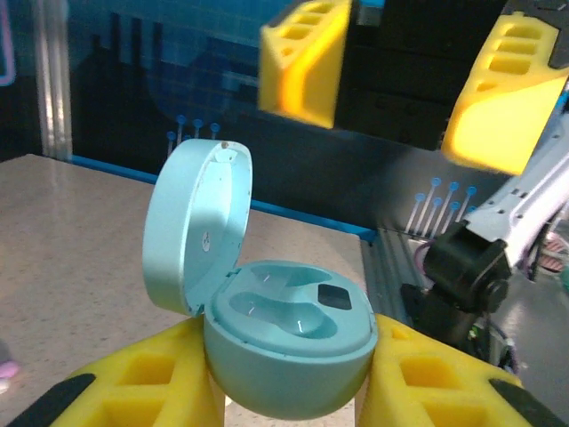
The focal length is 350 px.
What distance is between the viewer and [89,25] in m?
0.666

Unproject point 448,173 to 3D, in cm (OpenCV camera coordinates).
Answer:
(32.5, -7.9, 68.3)

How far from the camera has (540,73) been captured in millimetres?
98

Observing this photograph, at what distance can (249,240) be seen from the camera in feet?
1.923

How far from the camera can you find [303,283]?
93mm

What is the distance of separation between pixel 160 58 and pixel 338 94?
24.43 inches

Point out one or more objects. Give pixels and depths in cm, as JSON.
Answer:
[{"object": "pale blue charging case", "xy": [289, 348], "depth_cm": 6.2}]

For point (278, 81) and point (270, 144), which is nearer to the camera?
point (278, 81)

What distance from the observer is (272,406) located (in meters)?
0.066

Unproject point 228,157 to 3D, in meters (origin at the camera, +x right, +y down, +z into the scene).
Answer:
(-0.014, -0.014, 0.089)

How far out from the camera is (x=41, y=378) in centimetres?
29.9

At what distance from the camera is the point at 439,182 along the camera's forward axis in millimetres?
693

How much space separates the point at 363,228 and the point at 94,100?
634 mm

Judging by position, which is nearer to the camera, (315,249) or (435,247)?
(435,247)

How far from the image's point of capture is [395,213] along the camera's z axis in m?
0.731

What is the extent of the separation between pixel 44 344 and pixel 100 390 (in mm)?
338

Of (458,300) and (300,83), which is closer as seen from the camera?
(300,83)

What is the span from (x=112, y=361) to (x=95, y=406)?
0.011 metres
